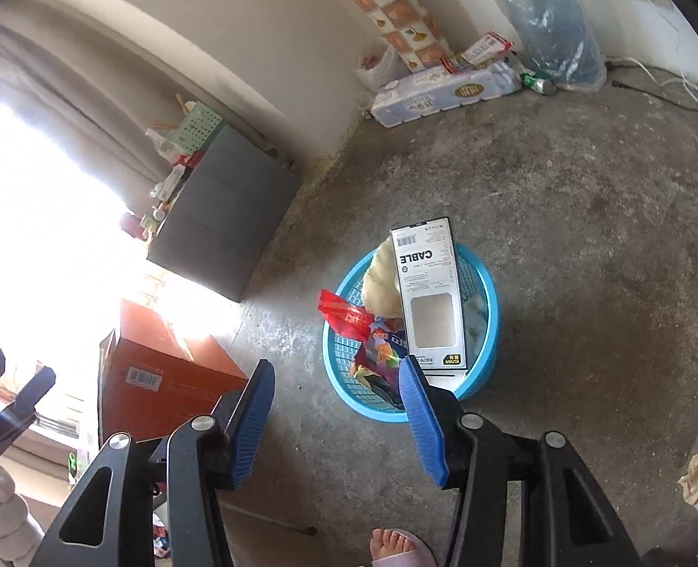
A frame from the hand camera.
How far does point (242,447) lie from the point of view of this shot, in mm? Roughly is fine.
The distance between the lens and point (242,447) is 70 millimetres.
Please report the distance between the lens and point (415,158). Use mm. Roughly is fine.
The distance from the camera to point (415,158) comes out to 812 millimetres.
How far is point (242,447) away from point (415,158), in mm? Roughly is fine.
Point (242,447) and point (415,158) sit about 881 millimetres from each other.
Camera-to-point (519,463) range, in mm? Roughly is fine.
The estimated depth of point (519,463) from the camera is 59 millimetres.
Distance from camera to point (541,229): does it exceed 200 millimetres?
yes
